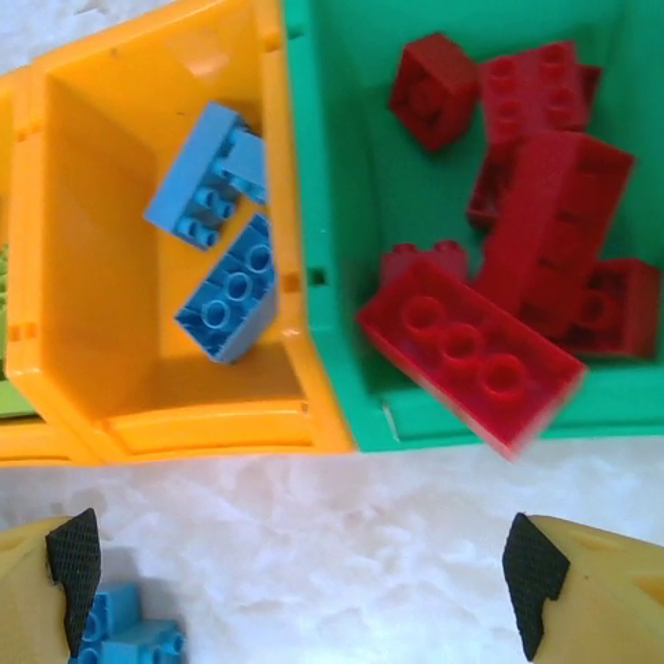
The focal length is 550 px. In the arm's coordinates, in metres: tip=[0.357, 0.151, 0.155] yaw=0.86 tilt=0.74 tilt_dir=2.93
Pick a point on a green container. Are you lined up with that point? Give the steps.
Green container: pixel (374, 192)
Where the gripper would land, going straight down: (439, 481)
Offset right in the image ~ -0.018 m
Offset up in the image ~ 0.124 m
Image right, in the arm's axes = (cos(yaw), sin(yaw)) = (cos(0.86), sin(0.86)) = (0.652, 0.758)
Image up, in the arm's axes = (-sin(yaw), cos(yaw)) = (-0.758, 0.652)
Move = offset right * image right + offset up * image up = -0.018 * (0.652, 0.758) + 0.124 * (-0.758, 0.652) = (-0.106, 0.067) m
Goal = tip + move = (0.357, 0.151) + (-0.106, 0.067) = (0.251, 0.218) m
Distance to move = sqrt((-0.106)**2 + 0.067**2) = 0.125 m
Lined up (within 0.02 m)? 0.125 >= 0.02, so no
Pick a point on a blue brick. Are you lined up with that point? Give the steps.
Blue brick: pixel (195, 197)
Where the gripper would land, going straight down: (439, 481)
Offset right in the image ~ -0.098 m
Offset up in the image ~ 0.128 m
Image right, in the arm's axes = (cos(yaw), sin(yaw)) = (cos(0.86), sin(0.86)) = (0.652, 0.758)
Image up, in the arm's axes = (-sin(yaw), cos(yaw)) = (-0.758, 0.652)
Move = offset right * image right + offset up * image up = -0.098 * (0.652, 0.758) + 0.128 * (-0.758, 0.652) = (-0.161, 0.009) m
Goal = tip + move = (0.357, 0.151) + (-0.161, 0.009) = (0.196, 0.160) m
Distance to move = sqrt((-0.161)**2 + 0.009**2) = 0.161 m
Lined up (within 0.02 m)? 0.161 >= 0.02, so no
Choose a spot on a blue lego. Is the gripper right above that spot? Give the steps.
Blue lego: pixel (155, 642)
Where the gripper would land, going straight down: (439, 481)
Offset right in the image ~ -0.125 m
Offset up in the image ~ -0.072 m
Image right, in the arm's axes = (cos(yaw), sin(yaw)) = (cos(0.86), sin(0.86)) = (0.652, 0.758)
Image up, in the arm's axes = (-sin(yaw), cos(yaw)) = (-0.758, 0.652)
Move = offset right * image right + offset up * image up = -0.125 * (0.652, 0.758) + (-0.072) * (-0.758, 0.652) = (-0.027, -0.142) m
Goal = tip + move = (0.357, 0.151) + (-0.027, -0.142) = (0.330, 0.009) m
Distance to move = sqrt((-0.027)**2 + (-0.142)**2) = 0.145 m
Lined up (within 0.02 m)? 0.145 >= 0.02, so no
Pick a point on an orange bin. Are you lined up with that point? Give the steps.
Orange bin: pixel (89, 125)
Where the gripper would land, going straight down: (439, 481)
Offset right in the image ~ -0.143 m
Offset up in the image ~ 0.163 m
Image right, in the arm's axes = (cos(yaw), sin(yaw)) = (cos(0.86), sin(0.86)) = (0.652, 0.758)
Image up, in the arm's axes = (-sin(yaw), cos(yaw)) = (-0.758, 0.652)
Move = offset right * image right + offset up * image up = -0.143 * (0.652, 0.758) + 0.163 * (-0.758, 0.652) = (-0.217, -0.002) m
Goal = tip + move = (0.357, 0.151) + (-0.217, -0.002) = (0.140, 0.149) m
Distance to move = sqrt((-0.217)**2 + (-0.002)**2) = 0.217 m
Lined up (within 0.02 m)? 0.217 >= 0.02, so no
